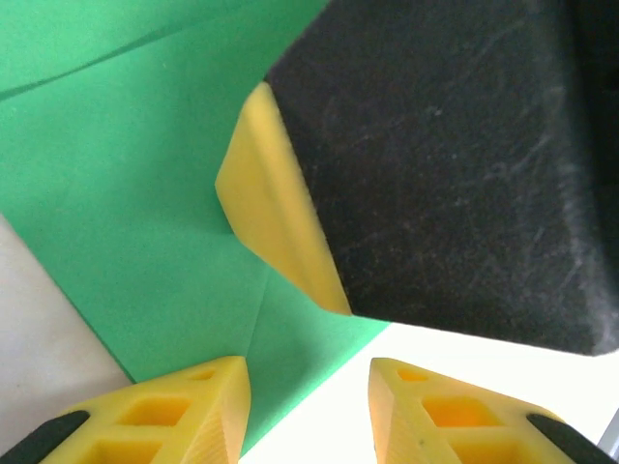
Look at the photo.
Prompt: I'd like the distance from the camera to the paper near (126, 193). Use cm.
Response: The camera is 7.6 cm from the paper near (126, 193).

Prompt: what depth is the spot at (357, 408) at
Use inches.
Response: Roughly 4.5 in.

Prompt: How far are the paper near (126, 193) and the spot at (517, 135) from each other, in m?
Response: 0.069 m

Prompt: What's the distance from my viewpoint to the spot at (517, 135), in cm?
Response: Maybe 3.5 cm.

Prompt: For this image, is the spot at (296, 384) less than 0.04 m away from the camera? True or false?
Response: False.

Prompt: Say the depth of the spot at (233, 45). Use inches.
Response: The spot at (233, 45) sits about 3.3 in away.

